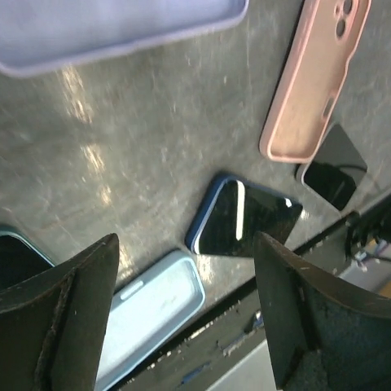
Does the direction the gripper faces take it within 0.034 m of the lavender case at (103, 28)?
No
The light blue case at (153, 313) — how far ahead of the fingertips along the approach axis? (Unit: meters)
0.016 m
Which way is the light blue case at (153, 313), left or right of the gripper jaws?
Left
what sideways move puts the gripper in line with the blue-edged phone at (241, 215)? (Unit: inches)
Right by 1.9 in
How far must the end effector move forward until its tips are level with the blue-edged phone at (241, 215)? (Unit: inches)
3.3 in
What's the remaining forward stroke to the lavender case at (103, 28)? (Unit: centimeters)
8.7 cm
